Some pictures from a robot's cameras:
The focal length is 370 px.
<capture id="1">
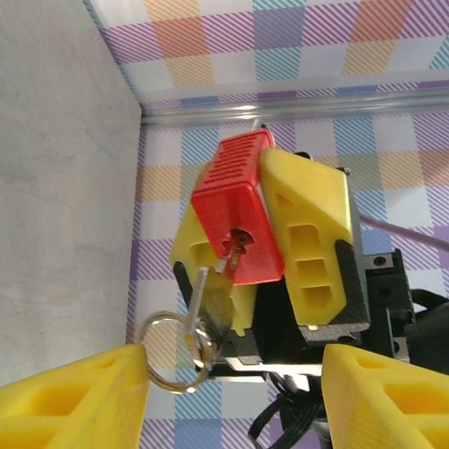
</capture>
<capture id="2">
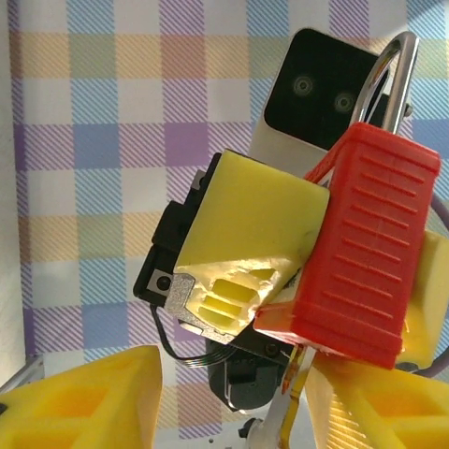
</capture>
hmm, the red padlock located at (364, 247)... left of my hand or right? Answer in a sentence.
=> Relative to the gripper, the red padlock located at (364, 247) is on the right.
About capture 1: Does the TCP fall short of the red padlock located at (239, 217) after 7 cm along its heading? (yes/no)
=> no
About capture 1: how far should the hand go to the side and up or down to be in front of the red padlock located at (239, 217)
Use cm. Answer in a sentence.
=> Getting the TCP in line with the red padlock located at (239, 217) takes 0.2 cm right and 2.4 cm up.
